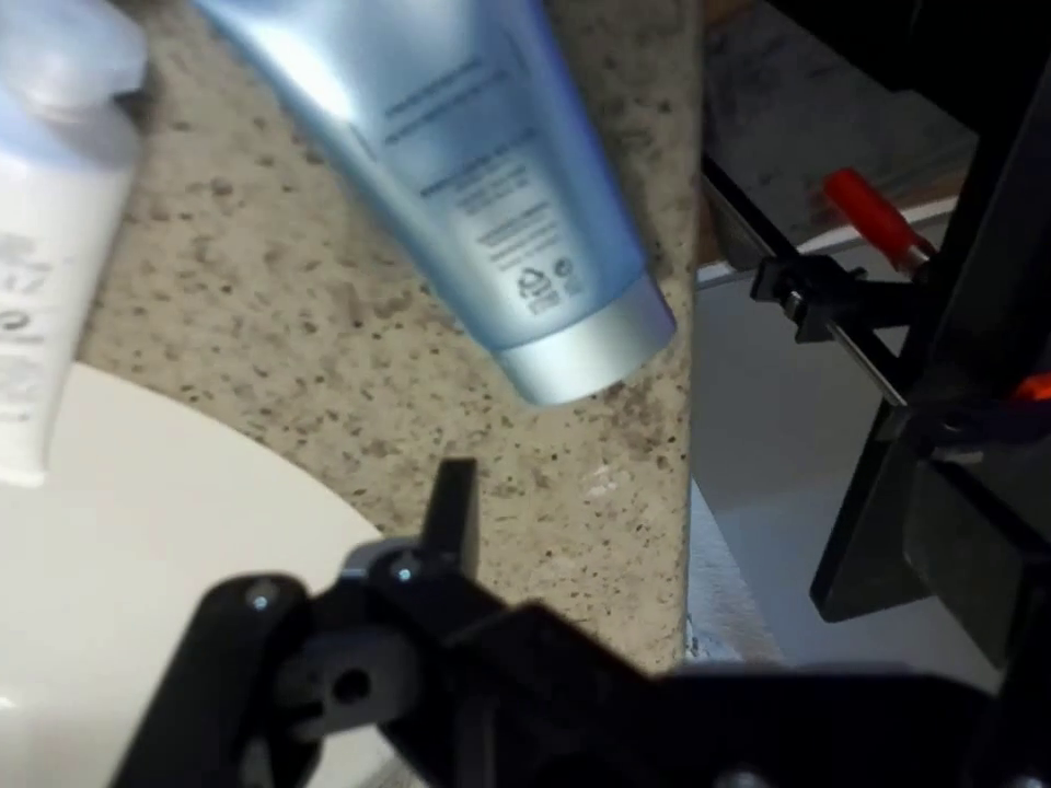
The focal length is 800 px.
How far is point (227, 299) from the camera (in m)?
0.18
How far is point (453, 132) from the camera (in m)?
0.14
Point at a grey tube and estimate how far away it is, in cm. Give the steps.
Location: (473, 192)
Edges: (378, 216), (563, 62)
Size in the image = sqrt((563 - 378)^2 + (216 - 62)^2) = 241 px
Real size: about 4.4 cm
Distance from the camera = focal length * real size / size in the image = 800 * 4.4 / 241 = 14.6 cm
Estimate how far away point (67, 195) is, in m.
0.13
